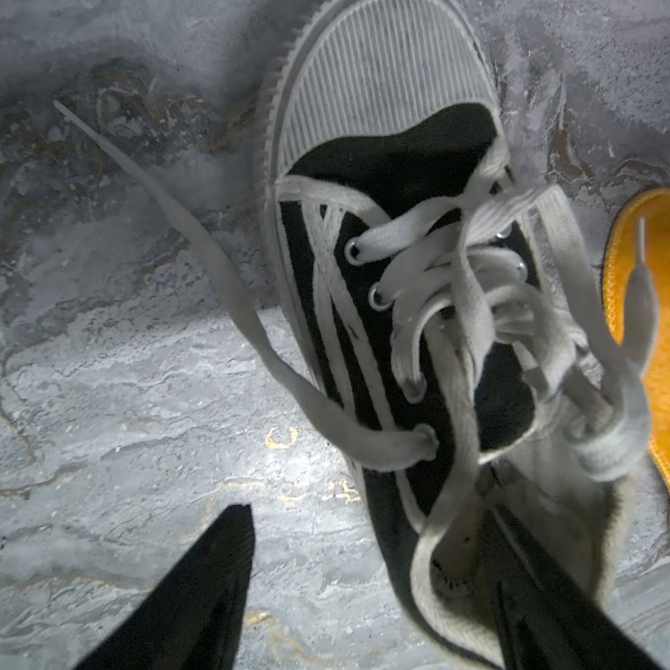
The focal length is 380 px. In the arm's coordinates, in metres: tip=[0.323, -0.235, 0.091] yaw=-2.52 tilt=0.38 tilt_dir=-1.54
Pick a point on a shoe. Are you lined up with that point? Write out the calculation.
Shoe: at (401, 368)
Going straight down, the gripper lands at: (331, 408)
Error right in the image ≈ 0.018 m
Error up in the image ≈ 0.030 m
Image right, in the arm's axes = (cos(yaw), sin(yaw)) = (cos(-2.52), sin(-2.52)) = (-0.813, -0.582)
Image up, in the arm's axes = (-sin(yaw), cos(yaw)) = (0.582, -0.813)
Move = error right × image right + error up × image up = 0.018 × (-0.813, -0.582) + 0.030 × (0.582, -0.813) = (0.003, -0.035) m
Target = tip + move = (0.323, -0.235) + (0.003, -0.035) = (0.326, -0.270) m
Length of the move = √(0.003² + (-0.035)²) = 0.035 m
Lined up (within 0.02 m)? 0.035 ≥ 0.02, so no
